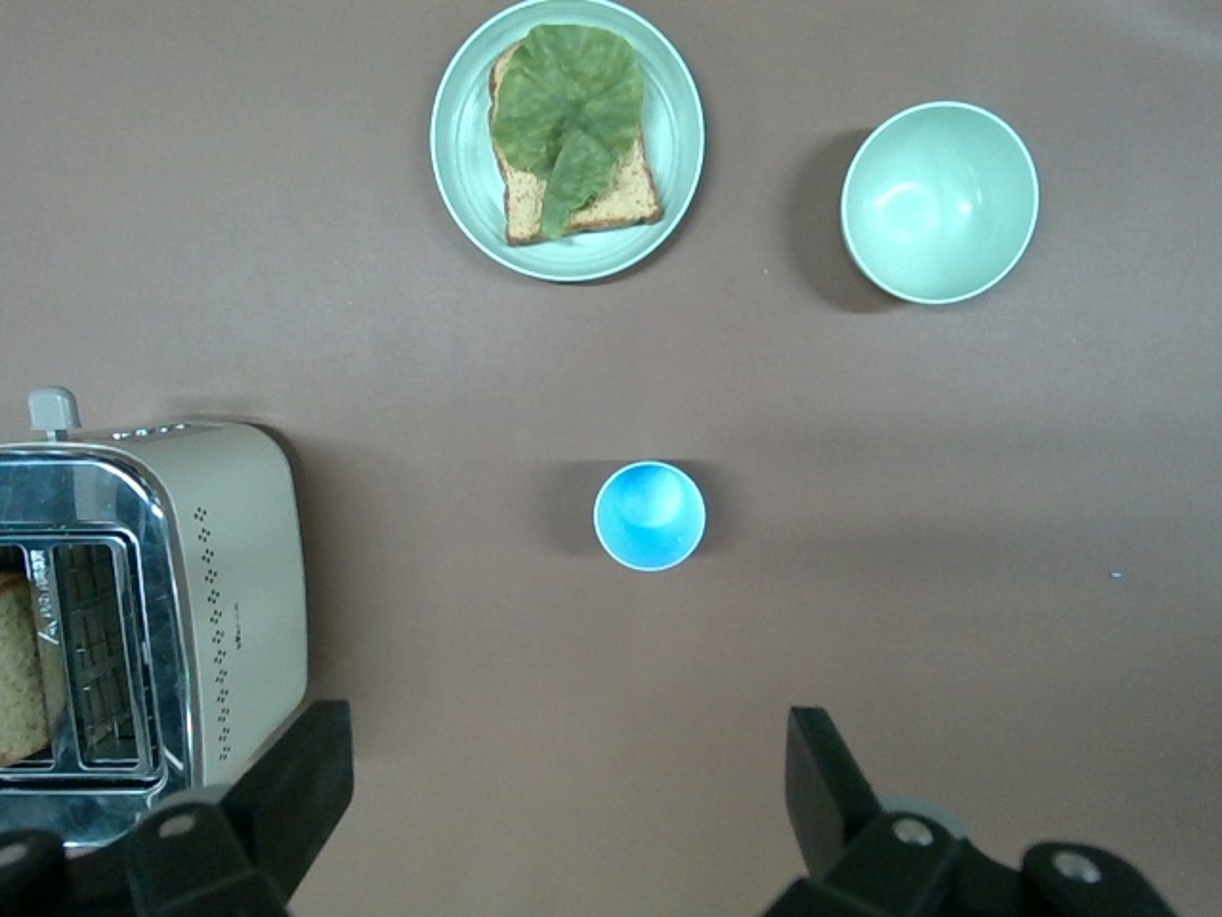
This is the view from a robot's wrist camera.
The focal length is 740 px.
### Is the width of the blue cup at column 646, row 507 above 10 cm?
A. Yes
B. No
B.

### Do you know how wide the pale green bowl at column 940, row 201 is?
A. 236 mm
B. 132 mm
B.

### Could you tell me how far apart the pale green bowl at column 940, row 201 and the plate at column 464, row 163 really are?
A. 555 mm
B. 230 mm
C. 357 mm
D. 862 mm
C.

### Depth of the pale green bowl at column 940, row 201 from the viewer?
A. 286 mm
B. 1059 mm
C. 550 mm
C.

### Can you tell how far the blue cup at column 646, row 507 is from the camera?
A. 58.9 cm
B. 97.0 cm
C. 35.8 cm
A.

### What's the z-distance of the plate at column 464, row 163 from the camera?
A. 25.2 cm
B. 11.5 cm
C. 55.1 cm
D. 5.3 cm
C.

